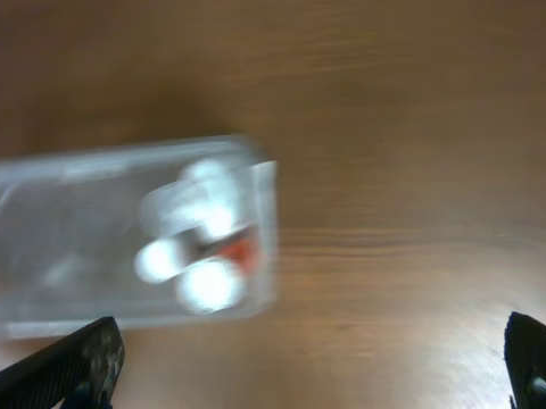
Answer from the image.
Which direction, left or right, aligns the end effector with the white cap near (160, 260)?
The white cap near (160, 260)? left.
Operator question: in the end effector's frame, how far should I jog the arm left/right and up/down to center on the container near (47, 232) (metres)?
You'd move 0.27 m to the left and 0.12 m down.
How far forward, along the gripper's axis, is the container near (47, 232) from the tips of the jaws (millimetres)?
The container near (47, 232) is 267 mm ahead.
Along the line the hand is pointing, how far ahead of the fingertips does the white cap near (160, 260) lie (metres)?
Approximately 0.15 m.
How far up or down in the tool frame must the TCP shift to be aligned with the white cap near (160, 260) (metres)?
The TCP, moving up or down in the gripper frame to center on the white cap near (160, 260), needs to go 0.07 m down.
